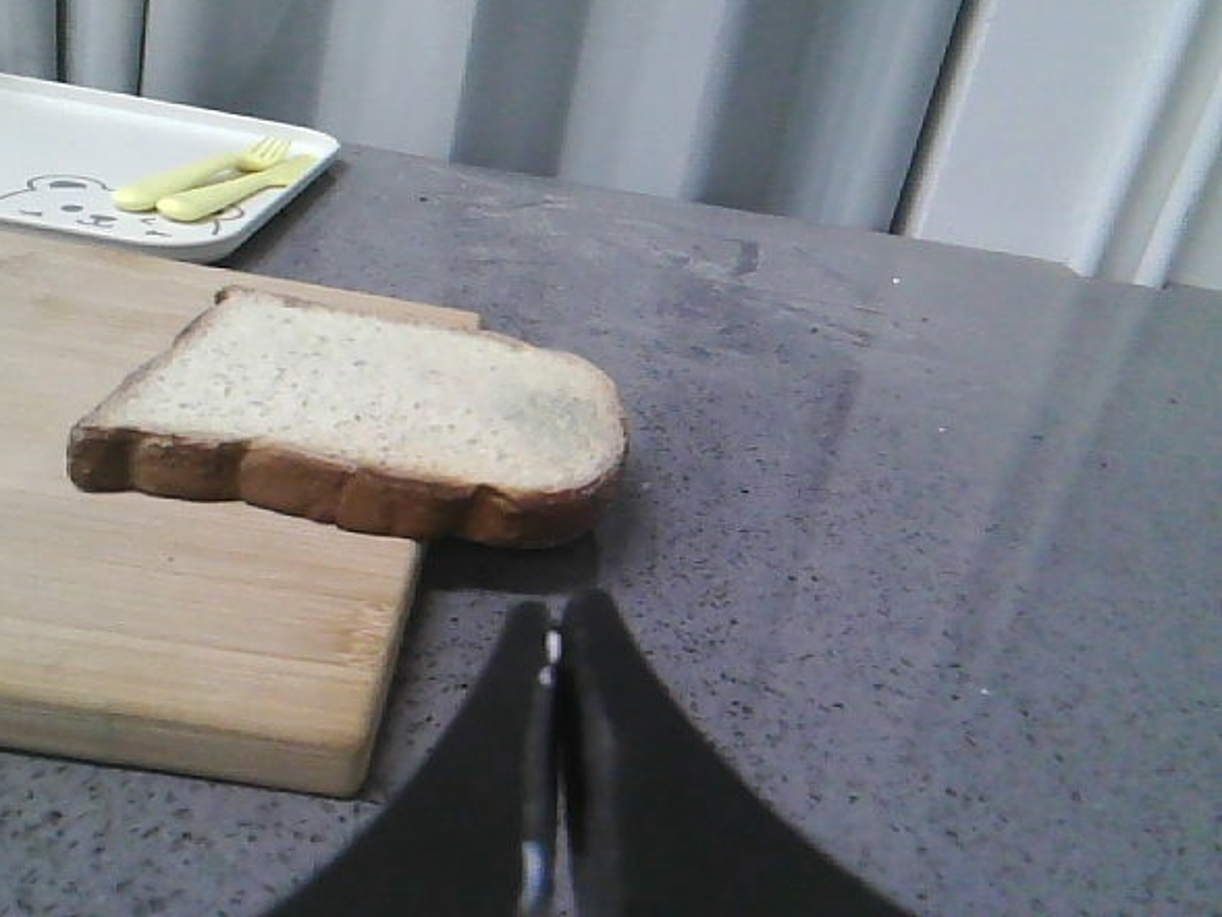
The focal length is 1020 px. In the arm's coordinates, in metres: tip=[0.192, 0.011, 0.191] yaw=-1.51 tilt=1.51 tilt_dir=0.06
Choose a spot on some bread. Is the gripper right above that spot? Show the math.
Bread: pixel (364, 423)
Spot straight below the gripper: below the picture
Error right in the picture ≈ -0.050 m
Error up in the picture ≈ 0.156 m
Picture right, in the arm's axes = (cos(yaw), sin(yaw)) = (cos(-1.51), sin(-1.51)) = (0.061, -0.998)
Picture up, in the arm's axes = (-sin(yaw), cos(yaw)) = (0.998, 0.061)
Move = error right × picture right + error up × picture up = -0.050 × (0.061, -0.998) + 0.156 × (0.998, 0.061) = (0.153, 0.059) m
Goal = tip + move = (0.192, 0.011) + (0.153, 0.059) = (0.345, 0.070) m
Length of the move = √(0.153² + 0.059²) = 0.164 m
Lined up (within 0.02 m)? 0.164 ≥ 0.02, so no
